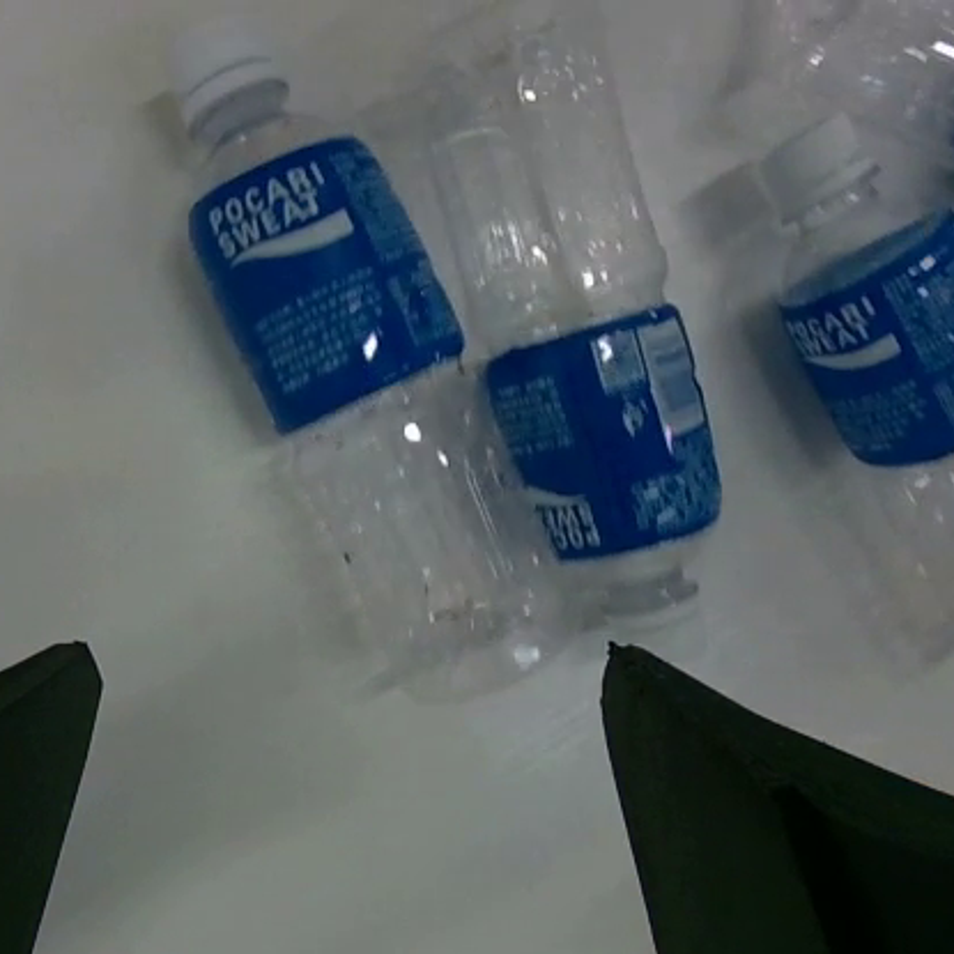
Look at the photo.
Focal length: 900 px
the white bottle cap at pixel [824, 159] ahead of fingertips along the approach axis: 213mm
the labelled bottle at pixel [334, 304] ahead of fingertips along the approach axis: 128mm
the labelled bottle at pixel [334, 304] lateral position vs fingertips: left 5mm
